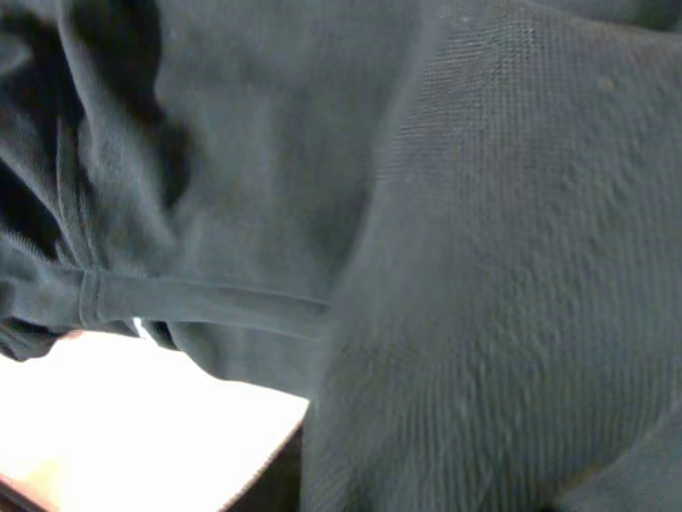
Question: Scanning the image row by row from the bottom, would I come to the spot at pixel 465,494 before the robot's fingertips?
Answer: yes

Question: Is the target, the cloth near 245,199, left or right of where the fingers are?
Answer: left

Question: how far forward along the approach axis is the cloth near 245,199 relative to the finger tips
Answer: 0.080 m

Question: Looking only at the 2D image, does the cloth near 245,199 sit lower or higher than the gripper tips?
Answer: higher

